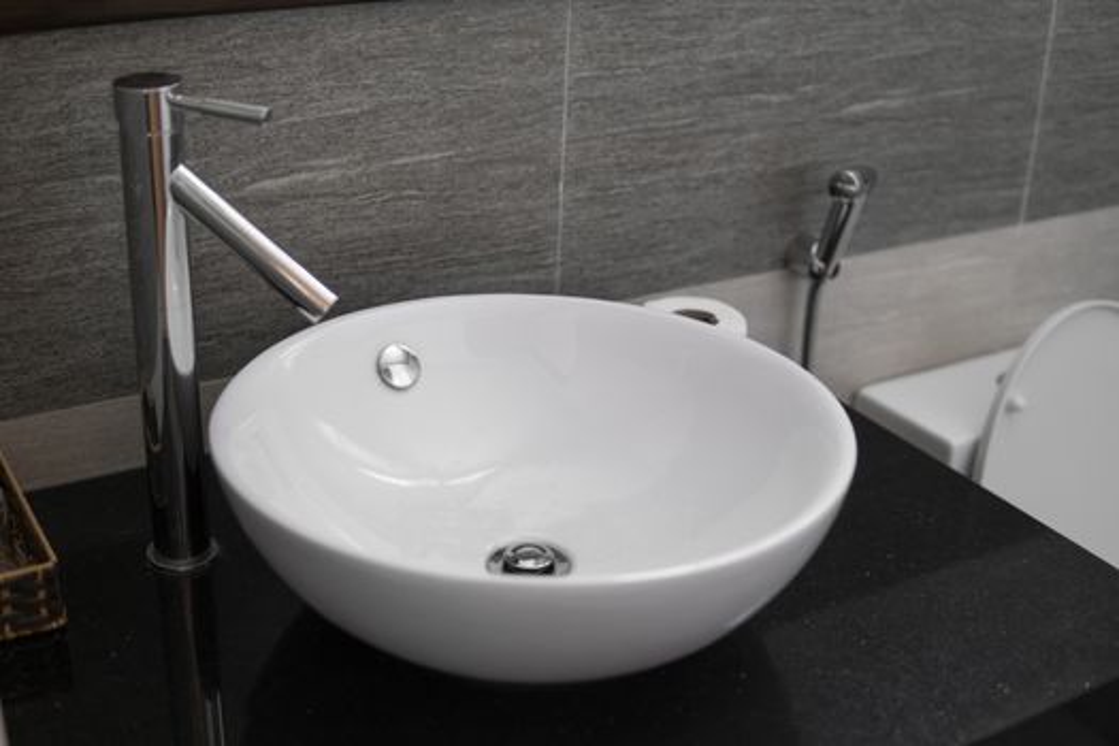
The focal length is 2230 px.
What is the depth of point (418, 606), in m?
1.31
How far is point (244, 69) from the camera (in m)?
1.58
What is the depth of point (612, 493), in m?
1.58
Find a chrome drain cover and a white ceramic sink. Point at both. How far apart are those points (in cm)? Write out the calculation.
Chrome drain cover: at (529, 559), depth: about 149.9 cm
White ceramic sink: at (536, 469), depth: about 160.0 cm
Offset across the image: about 5.6 cm
Depth offset = 160.0 - 149.9 = 10.1 cm
Total distance = sqrt(offset across the image^2 + depth offset^2) = sqrt(5.6^2 + 10.1^2) = 11.5 cm
